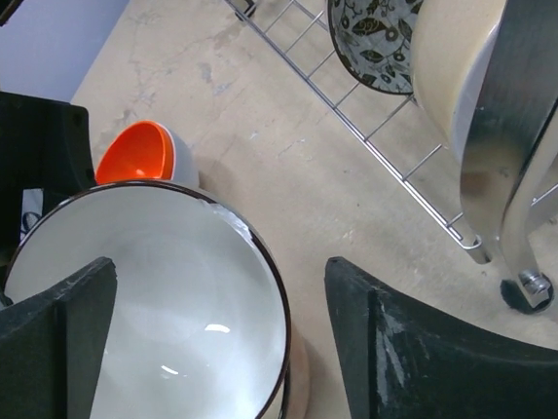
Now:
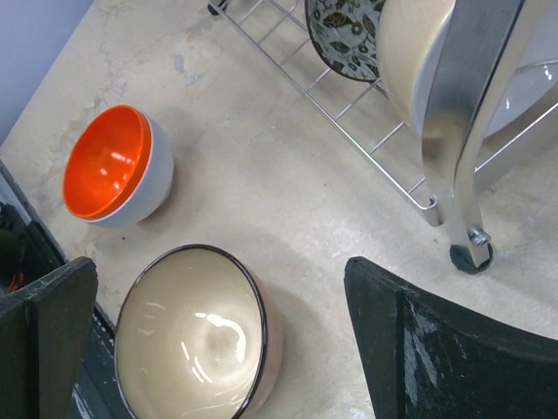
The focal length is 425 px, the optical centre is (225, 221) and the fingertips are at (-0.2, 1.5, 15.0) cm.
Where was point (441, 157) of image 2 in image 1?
[488, 192]
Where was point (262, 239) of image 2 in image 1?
[290, 262]
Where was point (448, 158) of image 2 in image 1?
[497, 193]
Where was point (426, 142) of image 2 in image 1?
[466, 178]
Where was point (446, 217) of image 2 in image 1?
[494, 256]
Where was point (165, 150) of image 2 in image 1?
[189, 166]
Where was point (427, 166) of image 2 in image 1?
[468, 203]
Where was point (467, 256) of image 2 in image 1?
[521, 295]
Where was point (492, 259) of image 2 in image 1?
[552, 298]
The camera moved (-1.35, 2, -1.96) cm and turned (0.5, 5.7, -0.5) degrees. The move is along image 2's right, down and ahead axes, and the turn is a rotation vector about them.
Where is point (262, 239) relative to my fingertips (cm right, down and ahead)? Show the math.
In image 1: (290, 262)
Lens distortion: small
Without the rotation = (290, 262) rotated by (-0.5, -5.7, 0.5) degrees = (247, 266)
Disparity in y = 266 - 239 = 27 px
Pixels from centre = 266 - 221 = 45 px
Depth = (focal length * move down - pixels from centre * move ahead) / disparity = (425 * 2 - 45 * (-1.96)) / 27 = (850 - (-88.2)) / 27 = 938.2 / 27 = 34.7 cm
Right of the camera = (x - centre x) * depth / focal length = (262 - 225) * 34.7 / 425 = 3.0 cm
Down from the camera = (y - centre y) * depth / focal length = (239 - 221) * 34.7 / 425 = 1.5 cm
Offset = (right, down, depth) - fingertips = (3.0, 1.5, 34.7) - (-0.2, 1.5, 15.0) = (3.2, 0.0, 19.7) cm
Between the fingers? no
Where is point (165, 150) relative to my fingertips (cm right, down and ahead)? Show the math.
In image 1: (189, 166)
Lens distortion: small
Without the rotation = (189, 166) rotated by (-0.5, -5.7, 0.5) degrees = (146, 169)
Disparity in x = 146 - 165 = -19 px
Pixels from centre = 146 - 225 = -79 px
Depth = (focal length * move right - pixels from centre * move ahead) / disparity = (425 * (-1.35) - (-79) * (-1.96)) / (-19) = (-573.75 - 154.84) / (-19) = -728.59 / (-19) = 38.3 cm
Right of the camera = (x - centre x) * depth / focal length = (165 - 225) * 38.3 / 425 = -5.4 cm
Down from the camera = (y - centre y) * depth / focal length = (150 - 221) * 38.3 / 425 = -6.4 cm
Offset = (right, down, depth) - fingertips = (-5.4, -6.4, 38.3) - (-0.2, 1.5, 15.0) = (-5.2, -7.9, 23.3) cm
Between the fingers? no
